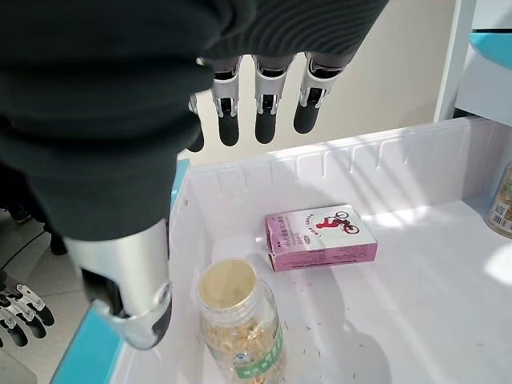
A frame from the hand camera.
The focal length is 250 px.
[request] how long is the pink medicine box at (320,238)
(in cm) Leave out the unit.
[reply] 11.2
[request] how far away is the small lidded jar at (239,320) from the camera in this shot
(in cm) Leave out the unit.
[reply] 14.7
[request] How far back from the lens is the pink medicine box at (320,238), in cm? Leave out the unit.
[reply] 26.9
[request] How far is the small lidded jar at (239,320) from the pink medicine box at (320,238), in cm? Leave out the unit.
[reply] 15.0
